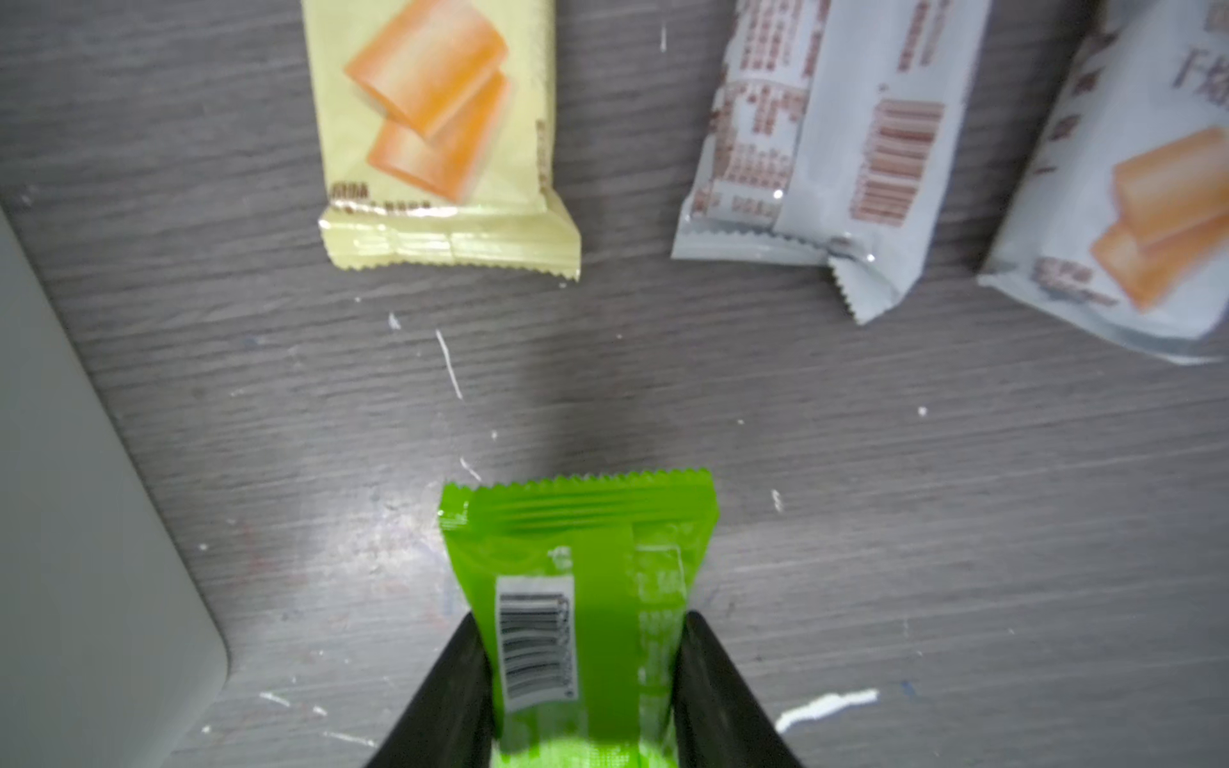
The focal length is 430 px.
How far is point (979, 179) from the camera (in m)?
0.098
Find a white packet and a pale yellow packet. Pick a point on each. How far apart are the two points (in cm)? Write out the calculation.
White packet: at (821, 185), depth ≈ 8.5 cm
Pale yellow packet: at (433, 75), depth ≈ 7.9 cm
Offset across the image ≈ 7.6 cm
Depth offset = 8.5 - 7.9 = 0.6 cm
Straight-line distance = sqrt(offset across the image^2 + depth offset^2) = sqrt(7.6^2 + 0.6^2) = 7.6 cm
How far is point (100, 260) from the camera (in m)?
0.100
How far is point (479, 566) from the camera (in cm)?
7.0
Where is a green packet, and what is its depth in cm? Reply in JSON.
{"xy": [578, 555], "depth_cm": 6.9}
